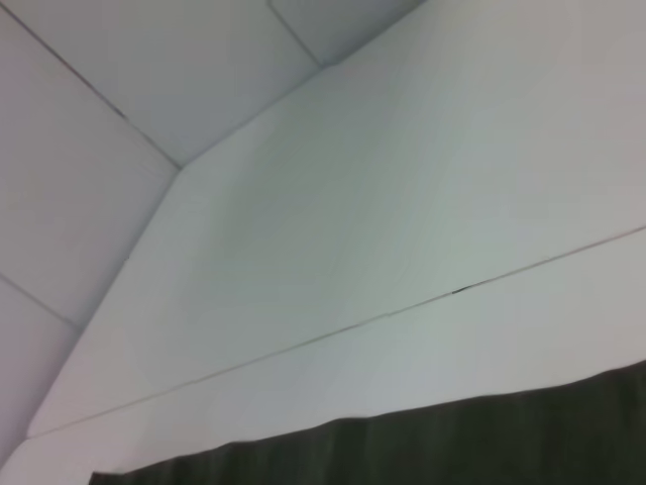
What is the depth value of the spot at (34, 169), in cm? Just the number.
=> 104.3
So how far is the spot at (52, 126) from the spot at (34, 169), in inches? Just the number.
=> 3.6
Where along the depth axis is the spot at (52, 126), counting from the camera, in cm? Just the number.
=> 108.7
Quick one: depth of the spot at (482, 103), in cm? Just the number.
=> 58.2
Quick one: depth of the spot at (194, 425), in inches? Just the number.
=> 21.9
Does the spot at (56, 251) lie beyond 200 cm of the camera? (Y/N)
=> N
